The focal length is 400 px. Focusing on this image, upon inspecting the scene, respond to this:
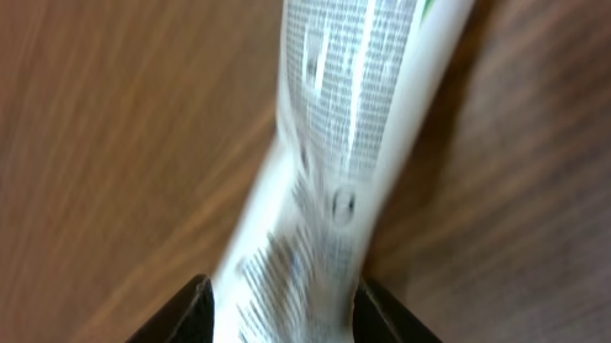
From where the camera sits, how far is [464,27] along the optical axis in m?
0.12

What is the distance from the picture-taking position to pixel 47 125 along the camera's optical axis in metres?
0.21

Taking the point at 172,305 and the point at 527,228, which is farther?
the point at 527,228

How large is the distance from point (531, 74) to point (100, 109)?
178 mm

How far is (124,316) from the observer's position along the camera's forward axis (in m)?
0.22

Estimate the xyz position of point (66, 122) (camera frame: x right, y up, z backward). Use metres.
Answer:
(-0.126, 0.026, -0.201)

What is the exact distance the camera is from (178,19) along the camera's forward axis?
0.16 metres

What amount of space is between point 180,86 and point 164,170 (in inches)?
1.60

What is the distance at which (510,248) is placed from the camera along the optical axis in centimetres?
12.8

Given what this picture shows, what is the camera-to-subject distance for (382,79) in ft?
0.36

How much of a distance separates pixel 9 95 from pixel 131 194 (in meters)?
0.10

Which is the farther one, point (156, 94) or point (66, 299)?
point (66, 299)

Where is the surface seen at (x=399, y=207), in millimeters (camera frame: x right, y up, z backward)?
(31, -12, -138)

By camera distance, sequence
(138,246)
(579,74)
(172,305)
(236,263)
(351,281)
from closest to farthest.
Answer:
(172,305) → (579,74) → (351,281) → (236,263) → (138,246)

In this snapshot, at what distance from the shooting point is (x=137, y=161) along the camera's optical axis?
7.32 inches

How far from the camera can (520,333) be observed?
0.13 meters

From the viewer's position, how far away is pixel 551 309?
127mm

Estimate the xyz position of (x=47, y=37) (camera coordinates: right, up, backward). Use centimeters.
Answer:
(-13.0, 6.8, -19.0)

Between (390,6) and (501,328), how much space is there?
0.350ft

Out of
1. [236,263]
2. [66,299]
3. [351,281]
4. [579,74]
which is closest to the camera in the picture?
[579,74]

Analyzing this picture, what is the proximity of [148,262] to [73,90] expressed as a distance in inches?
3.72

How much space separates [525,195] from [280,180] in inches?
3.12

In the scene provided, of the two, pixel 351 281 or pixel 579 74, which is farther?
pixel 351 281
